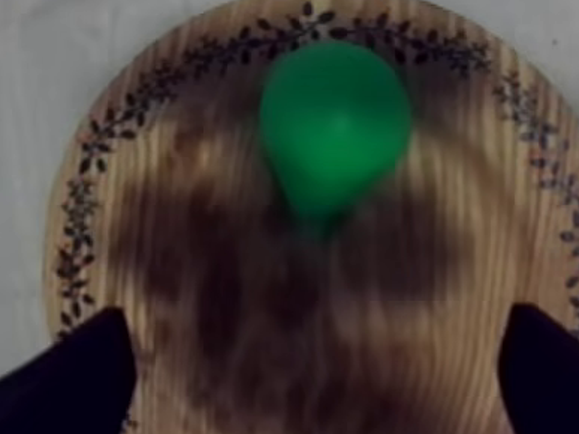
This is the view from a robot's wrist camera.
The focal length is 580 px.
The vector from the surface at 492,9 to the surface at 120,87 has a length of 19.1 centimeters.
As the crow flies, the surface at 311,319 to the surface at 488,0 is 18.2 centimeters.
The segment joining the surface at 445,240 and the surface at 181,309 has a length of 13.8 centimeters.
The camera is separated from the surface at 492,9 by 26.1 centimeters.
From where the picture was taken, the surface at 488,0 is about 26.1 centimeters away.
The surface at 210,108 sits 28.2 centimeters from the camera.
